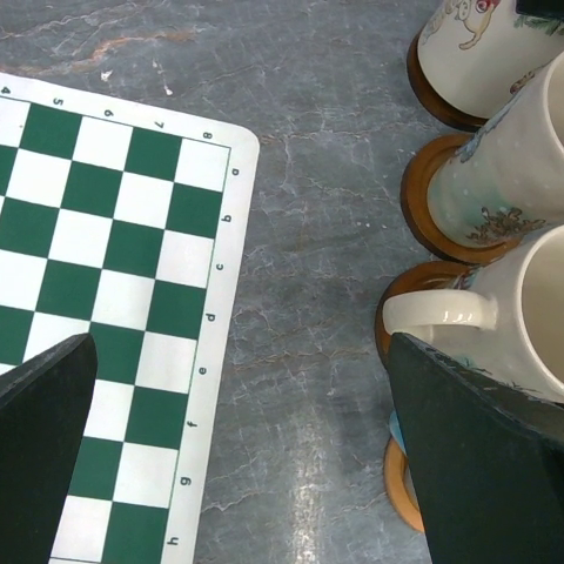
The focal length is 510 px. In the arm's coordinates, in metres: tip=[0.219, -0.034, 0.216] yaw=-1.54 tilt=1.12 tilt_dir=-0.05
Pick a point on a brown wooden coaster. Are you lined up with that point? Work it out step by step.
Brown wooden coaster: at (396, 470)
Going straight down, the gripper lands at: (193, 380)
Offset right in the image ≈ 0.143 m
Offset up in the image ≈ -0.062 m
Image right, in the arm's axes = (cos(yaw), sin(yaw)) = (cos(-1.54), sin(-1.54)) = (0.031, -1.000)
Image up, in the arm's axes = (-sin(yaw), cos(yaw)) = (1.000, 0.031)
Move = offset right × image right + offset up × image up = 0.143 × (0.031, -1.000) + (-0.062) × (1.000, 0.031) = (-0.058, -0.145) m
Target = tip + move = (0.219, -0.034) + (-0.058, -0.145) = (0.161, -0.179) m
Length of the move = √((-0.058)² + (-0.145)²) = 0.156 m
Lined up (within 0.02 m)? 0.156 ≥ 0.02, so no
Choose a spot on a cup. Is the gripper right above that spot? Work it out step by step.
Cup: at (535, 181)
Going straight down, the gripper lands at: (193, 380)
Offset right in the image ≈ 0.183 m
Offset up in the image ≈ 0.105 m
Image right, in the arm's axes = (cos(yaw), sin(yaw)) = (cos(-1.54), sin(-1.54)) = (0.031, -1.000)
Image up, in the arm's axes = (-sin(yaw), cos(yaw)) = (1.000, 0.031)
Move = offset right × image right + offset up × image up = 0.183 × (0.031, -1.000) + 0.105 × (1.000, 0.031) = (0.111, -0.180) m
Target = tip + move = (0.219, -0.034) + (0.111, -0.180) = (0.330, -0.214) m
Length of the move = √(0.111² + (-0.180)²) = 0.211 m
Lined up (within 0.02 m)? 0.211 ≥ 0.02, so no
